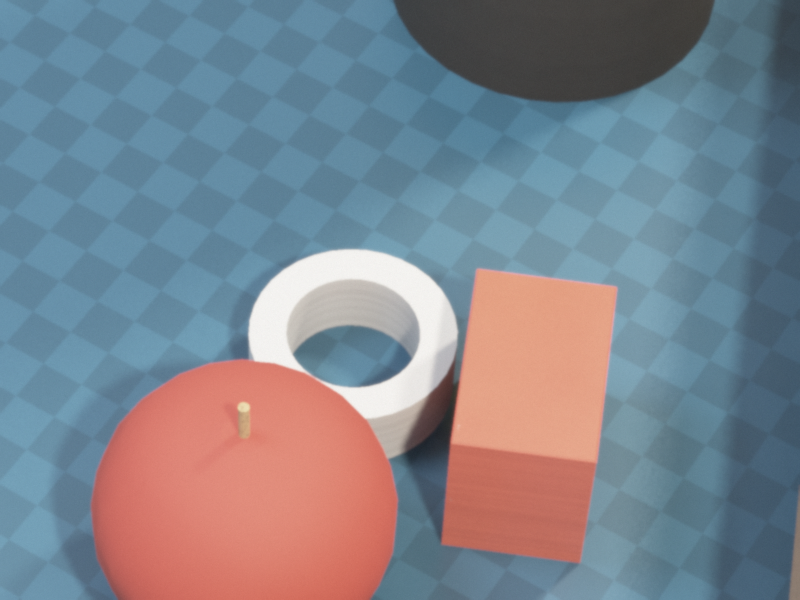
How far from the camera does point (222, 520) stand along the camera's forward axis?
2.119ft

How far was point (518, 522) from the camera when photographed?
0.700 m

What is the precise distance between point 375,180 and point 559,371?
0.107 m

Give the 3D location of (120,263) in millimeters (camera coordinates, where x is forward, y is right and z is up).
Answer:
(757, -69, 9)

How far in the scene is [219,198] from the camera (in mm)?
771

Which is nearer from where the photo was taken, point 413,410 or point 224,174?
point 413,410

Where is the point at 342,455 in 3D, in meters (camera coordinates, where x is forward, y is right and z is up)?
(0.658, -0.012, -0.034)

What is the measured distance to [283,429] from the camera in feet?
2.150

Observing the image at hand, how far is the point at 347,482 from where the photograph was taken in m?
0.656

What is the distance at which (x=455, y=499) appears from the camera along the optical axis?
69.6 cm

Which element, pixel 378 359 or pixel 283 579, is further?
pixel 378 359

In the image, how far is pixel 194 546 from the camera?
2.122 feet

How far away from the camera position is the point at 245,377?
2.186 ft

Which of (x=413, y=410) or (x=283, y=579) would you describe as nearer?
(x=283, y=579)

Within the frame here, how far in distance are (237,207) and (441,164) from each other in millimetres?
54

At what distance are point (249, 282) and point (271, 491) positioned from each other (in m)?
0.117

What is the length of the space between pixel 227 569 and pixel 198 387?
0.141 feet
